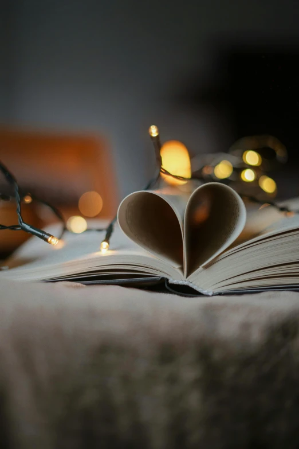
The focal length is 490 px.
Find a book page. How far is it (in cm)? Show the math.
Location: (212, 223)
Edges: (188, 275), (227, 186)
Size in the image = sqrt((227 - 188)^2 + (275 - 186)^2) = 97 px
Actual size: about 7.6 cm
Depth = focal length * actual size / size in the image = 490 * 7.6 / 97 = 38.4 cm
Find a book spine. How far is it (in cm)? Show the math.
Location: (192, 286)
Edges: (168, 278), (213, 294)
Size in the image = sqrt((213 - 168)^2 + (294 - 278)^2) = 48 px
Actual size: about 3.3 cm
Depth = focal length * actual size / size in the image = 490 * 3.3 / 48 = 33.7 cm
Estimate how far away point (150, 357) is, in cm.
28.7
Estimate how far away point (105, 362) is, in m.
0.285
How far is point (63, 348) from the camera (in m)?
0.286
